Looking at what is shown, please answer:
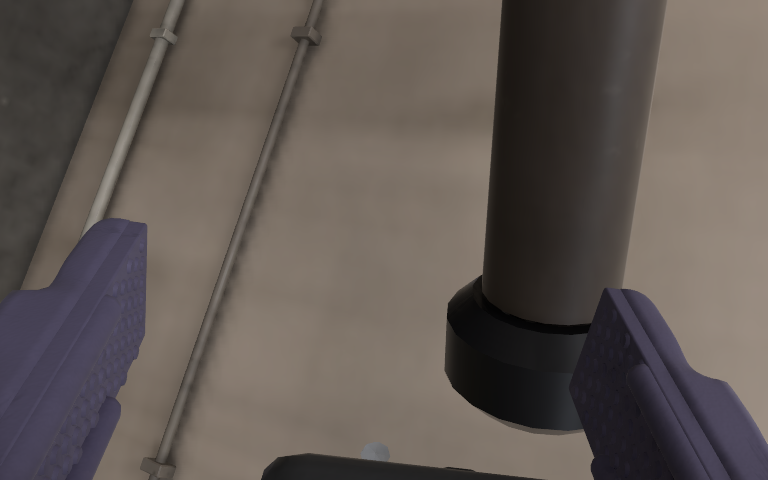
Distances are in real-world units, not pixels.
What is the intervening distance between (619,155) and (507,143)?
3.0cm

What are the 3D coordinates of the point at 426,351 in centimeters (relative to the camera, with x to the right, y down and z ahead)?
(6.0, 15.8, 103.6)

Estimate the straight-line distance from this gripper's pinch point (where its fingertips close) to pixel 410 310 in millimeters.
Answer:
916

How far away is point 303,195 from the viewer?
4.054 ft

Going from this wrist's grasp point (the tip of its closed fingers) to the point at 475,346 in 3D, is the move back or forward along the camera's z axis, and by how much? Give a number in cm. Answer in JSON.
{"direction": "forward", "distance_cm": 6.4}

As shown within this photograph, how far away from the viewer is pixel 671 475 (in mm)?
117

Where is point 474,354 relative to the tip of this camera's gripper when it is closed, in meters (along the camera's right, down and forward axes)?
(0.030, 0.019, 0.064)

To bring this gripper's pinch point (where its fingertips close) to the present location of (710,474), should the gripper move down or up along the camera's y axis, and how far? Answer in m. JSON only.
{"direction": "down", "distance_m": 0.019}

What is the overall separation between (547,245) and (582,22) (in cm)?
6.1

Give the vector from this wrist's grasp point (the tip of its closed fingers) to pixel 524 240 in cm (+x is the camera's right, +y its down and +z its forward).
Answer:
(4.3, -1.5, 5.2)

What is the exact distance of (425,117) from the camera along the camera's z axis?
3.811ft

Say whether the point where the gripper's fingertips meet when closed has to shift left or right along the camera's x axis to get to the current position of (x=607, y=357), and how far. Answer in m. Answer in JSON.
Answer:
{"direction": "right", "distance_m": 0.047}

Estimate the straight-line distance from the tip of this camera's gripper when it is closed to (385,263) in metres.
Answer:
0.957

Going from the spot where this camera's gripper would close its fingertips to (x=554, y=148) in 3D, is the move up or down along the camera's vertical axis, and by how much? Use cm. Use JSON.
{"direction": "up", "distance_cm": 4.0}

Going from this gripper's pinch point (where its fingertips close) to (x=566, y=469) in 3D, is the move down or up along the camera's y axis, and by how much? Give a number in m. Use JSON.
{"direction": "down", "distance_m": 0.266}

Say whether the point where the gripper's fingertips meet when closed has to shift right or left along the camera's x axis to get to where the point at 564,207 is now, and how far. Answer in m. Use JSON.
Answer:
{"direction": "right", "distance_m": 0.052}

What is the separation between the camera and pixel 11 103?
4.798 feet

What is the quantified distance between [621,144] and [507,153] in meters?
0.031

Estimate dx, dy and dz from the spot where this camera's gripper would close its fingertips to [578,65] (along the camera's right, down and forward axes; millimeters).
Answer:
(52, -60, 29)

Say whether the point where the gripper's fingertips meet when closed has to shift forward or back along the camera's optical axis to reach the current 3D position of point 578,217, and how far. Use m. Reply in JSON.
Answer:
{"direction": "forward", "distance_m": 0.045}
